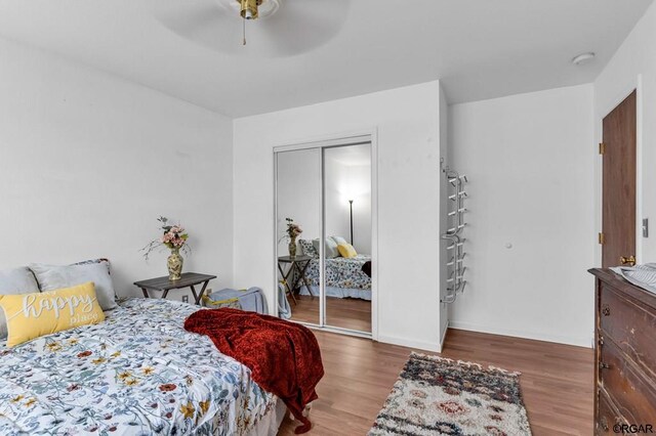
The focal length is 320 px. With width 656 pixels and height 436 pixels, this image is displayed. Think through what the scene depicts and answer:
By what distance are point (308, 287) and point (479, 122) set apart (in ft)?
9.19

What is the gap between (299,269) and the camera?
161 inches

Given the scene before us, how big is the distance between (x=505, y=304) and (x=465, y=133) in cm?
198

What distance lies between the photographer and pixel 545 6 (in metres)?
2.02

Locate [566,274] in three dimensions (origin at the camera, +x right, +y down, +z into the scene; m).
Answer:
(2.45, 0.58, 3.32)

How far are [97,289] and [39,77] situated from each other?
1.70m

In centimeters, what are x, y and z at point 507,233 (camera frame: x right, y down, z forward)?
(198, 18, 357)

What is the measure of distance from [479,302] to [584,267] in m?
1.07

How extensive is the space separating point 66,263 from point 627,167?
4.39 metres

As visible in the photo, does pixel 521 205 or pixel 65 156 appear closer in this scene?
pixel 65 156

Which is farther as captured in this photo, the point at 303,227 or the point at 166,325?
the point at 303,227

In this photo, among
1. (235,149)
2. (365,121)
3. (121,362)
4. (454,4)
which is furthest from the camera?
(235,149)

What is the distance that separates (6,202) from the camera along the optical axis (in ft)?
7.61

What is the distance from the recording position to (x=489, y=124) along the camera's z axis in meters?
3.64

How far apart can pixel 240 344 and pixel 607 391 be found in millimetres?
1748

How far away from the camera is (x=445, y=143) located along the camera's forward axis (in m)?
3.49

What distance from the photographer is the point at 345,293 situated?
3.84m

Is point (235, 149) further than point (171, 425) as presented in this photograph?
Yes

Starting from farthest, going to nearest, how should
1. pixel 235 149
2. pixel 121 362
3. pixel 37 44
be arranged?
pixel 235 149, pixel 37 44, pixel 121 362

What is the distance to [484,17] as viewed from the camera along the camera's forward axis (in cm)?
213

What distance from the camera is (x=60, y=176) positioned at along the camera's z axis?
2627 millimetres

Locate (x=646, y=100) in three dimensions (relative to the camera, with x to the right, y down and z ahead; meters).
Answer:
(1.98, -0.73, 2.02)

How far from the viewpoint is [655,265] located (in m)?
1.37
